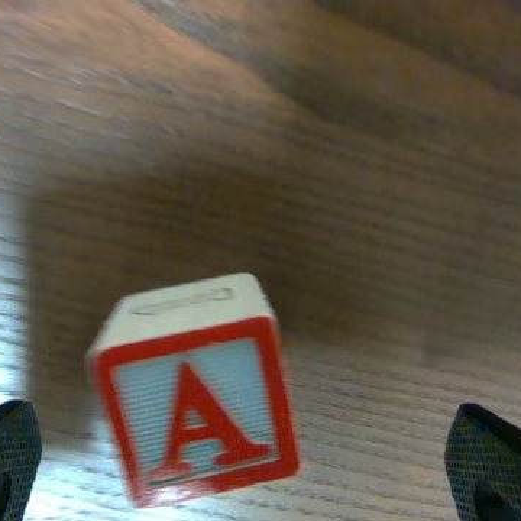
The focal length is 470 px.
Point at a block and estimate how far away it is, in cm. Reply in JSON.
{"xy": [185, 349], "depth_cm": 7.2}
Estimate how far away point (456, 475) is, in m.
0.09
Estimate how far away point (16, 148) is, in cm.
9.2
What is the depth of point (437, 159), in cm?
10.0
